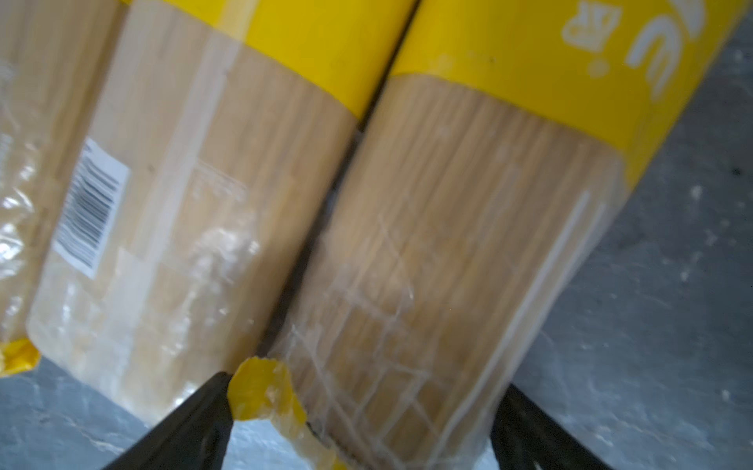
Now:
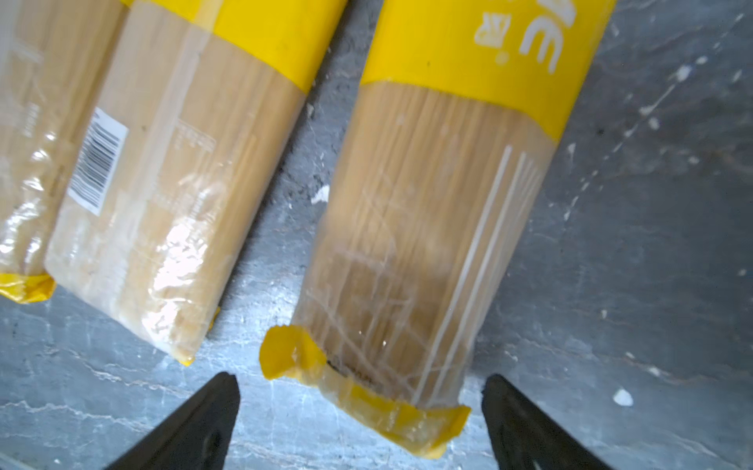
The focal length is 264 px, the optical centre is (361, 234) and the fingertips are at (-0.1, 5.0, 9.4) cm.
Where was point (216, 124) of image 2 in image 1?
[247, 165]
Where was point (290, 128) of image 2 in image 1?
[337, 163]
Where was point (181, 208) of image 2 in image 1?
[201, 273]
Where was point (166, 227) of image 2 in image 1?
[181, 296]
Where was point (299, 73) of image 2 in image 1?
[357, 97]
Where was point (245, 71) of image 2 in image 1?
[287, 96]
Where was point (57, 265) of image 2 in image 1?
[43, 335]
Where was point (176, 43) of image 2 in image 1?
[194, 56]
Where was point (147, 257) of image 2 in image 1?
[157, 333]
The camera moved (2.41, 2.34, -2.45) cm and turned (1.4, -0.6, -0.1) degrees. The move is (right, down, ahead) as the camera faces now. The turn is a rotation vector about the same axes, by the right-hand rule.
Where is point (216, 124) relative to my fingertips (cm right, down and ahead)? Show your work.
Match in image 1: (247, 165)
Lens distortion: small
Corrected for the turn = (247, 165) rotated by (-1.4, 0.6, 0.1) degrees = (251, 172)
Shift in y = 172 − 124 = 48 px
Pixels from centre = 172 − 234 = -62 px
Depth = (focal length × move down − pixels from centre × move ahead) ÷ shift = (264 × 2.34 − (-62) × (-2.45)) ÷ 48 = (617.76 − 151.9) ÷ 48 = 465.86 ÷ 48 = 9.7 cm
Right of the camera ≈ -5.3 cm
Down from the camera ≈ -3.8 cm
Offset = (right, down, depth) − fingertips = (-5.3, -3.8, 9.7) − (-0.1, 5.0, 9.4) = (-5.2, -8.8, 0.3) cm
Between the fingers? no
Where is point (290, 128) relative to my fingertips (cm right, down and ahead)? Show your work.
Match in image 1: (337, 163)
Lens distortion: small
Corrected for the turn = (337, 163) rotated by (-1.4, 0.6, 0.1) degrees = (340, 170)
Shift in x = 340 − 290 = 50 px
Pixels from centre = 340 − 361 = -21 px
Depth = (focal length × move right − pixels from centre × move ahead) ÷ shift = (264 × 2.41 − (-21) × (-2.45)) ÷ 50 = (636.24 − 51.45) ÷ 50 = 584.79 ÷ 50 = 11.7 cm
Right of the camera ≈ -3.1 cm
Down from the camera ≈ -4.4 cm
Offset = (right, down, depth) − fingertips = (-3.1, -4.4, 11.7) − (-0.1, 5.0, 9.4) = (-3.0, -9.4, 2.3) cm
Between the fingers? no
